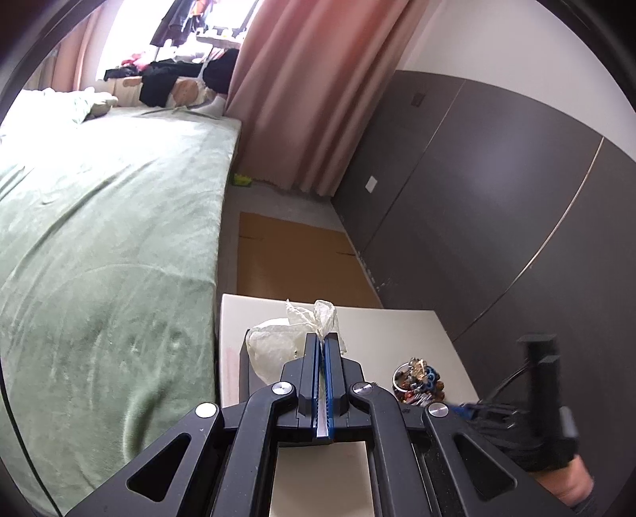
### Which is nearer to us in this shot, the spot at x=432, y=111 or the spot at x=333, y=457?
spot at x=333, y=457

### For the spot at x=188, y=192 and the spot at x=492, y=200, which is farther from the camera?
spot at x=492, y=200

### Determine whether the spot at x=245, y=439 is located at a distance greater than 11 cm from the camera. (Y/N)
N

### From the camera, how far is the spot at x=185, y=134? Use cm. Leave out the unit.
76.8

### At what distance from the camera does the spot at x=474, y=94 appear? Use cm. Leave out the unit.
70.3

